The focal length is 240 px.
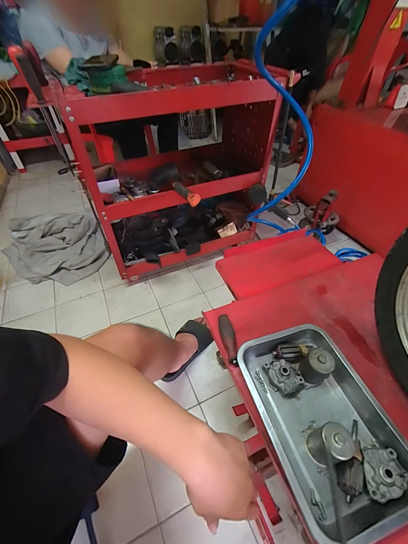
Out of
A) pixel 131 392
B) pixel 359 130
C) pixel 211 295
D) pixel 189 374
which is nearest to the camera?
pixel 131 392

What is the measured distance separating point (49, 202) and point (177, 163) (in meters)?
1.125

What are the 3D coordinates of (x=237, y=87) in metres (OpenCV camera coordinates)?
(0.089, -0.496, 0.647)

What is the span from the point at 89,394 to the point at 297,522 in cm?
65.2

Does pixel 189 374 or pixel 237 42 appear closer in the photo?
pixel 189 374

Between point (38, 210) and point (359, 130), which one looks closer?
point (359, 130)

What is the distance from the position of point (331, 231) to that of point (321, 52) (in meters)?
1.082

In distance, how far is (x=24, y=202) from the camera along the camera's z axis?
5.532 feet

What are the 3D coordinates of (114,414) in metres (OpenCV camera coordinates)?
(-0.108, 0.171, 0.289)

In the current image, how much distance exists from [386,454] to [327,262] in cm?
47.6

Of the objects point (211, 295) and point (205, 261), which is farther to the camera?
point (205, 261)

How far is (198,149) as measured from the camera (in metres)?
1.166

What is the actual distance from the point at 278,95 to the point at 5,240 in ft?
5.336

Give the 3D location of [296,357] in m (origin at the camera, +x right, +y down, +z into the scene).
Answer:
(0.198, 0.183, 0.513)

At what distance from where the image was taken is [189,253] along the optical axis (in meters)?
1.077

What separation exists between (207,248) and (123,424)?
883 millimetres

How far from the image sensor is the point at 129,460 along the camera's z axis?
676mm

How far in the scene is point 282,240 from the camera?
0.789 m

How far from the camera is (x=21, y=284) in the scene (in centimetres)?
113.4

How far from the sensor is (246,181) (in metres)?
0.930

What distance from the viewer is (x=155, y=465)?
0.655 m

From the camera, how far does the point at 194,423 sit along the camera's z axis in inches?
11.63

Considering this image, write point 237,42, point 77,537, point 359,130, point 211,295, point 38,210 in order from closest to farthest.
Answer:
point 77,537, point 211,295, point 359,130, point 38,210, point 237,42
